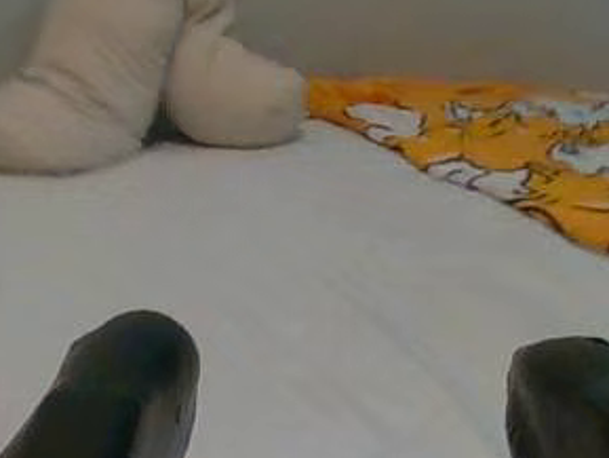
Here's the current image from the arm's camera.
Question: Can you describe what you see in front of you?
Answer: I see my two dark gripper fingers over a white surface, with a soft beige object at the upper left and a patterned orange cloth at the upper right.

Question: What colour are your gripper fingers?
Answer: Dark grey to black

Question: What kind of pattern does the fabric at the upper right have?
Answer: It has pale, cartoon-like shapes with dark outlines printed on it.

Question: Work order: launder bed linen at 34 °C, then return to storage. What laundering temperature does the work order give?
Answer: The work order gives a laundering temperature of 34 °C.

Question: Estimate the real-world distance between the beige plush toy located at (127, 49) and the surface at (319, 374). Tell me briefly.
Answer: About 25.1 inches.

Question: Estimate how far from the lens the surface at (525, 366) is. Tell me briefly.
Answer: Estimated at 4.0 inches.

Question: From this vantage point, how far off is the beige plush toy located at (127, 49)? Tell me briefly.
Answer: 42.4 inches.

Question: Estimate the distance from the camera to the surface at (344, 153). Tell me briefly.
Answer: Approximately 43.6 inches.

